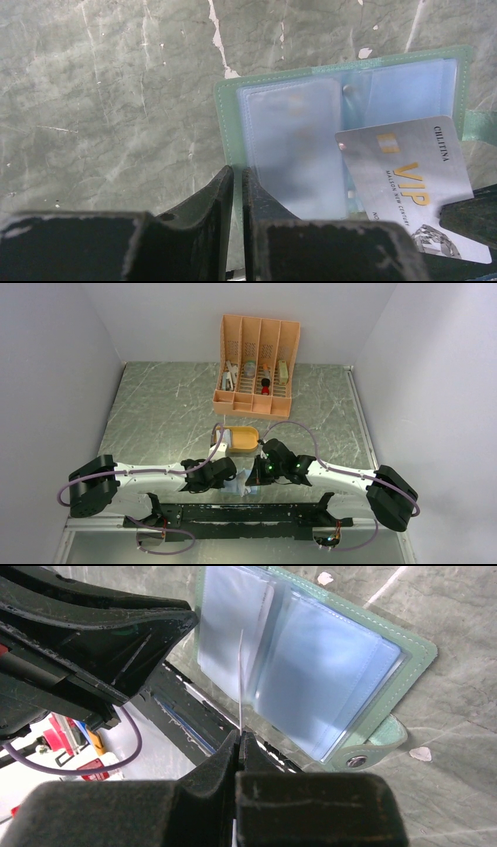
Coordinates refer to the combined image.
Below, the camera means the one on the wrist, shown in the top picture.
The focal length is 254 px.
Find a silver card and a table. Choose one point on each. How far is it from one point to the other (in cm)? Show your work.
Silver card: at (410, 181), depth ≈ 12.8 cm
Table: at (105, 105), depth ≈ 14.6 cm
Gap in the image plane ≈ 17.1 cm
Depth gap = 14.6 - 12.8 = 1.8 cm
Total distance = sqrt(gap in the image plane^2 + depth gap^2) = sqrt(17.1^2 + 1.8^2) = 17.2 cm
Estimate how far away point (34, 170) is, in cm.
15.2
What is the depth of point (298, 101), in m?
0.14
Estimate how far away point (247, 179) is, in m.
0.12
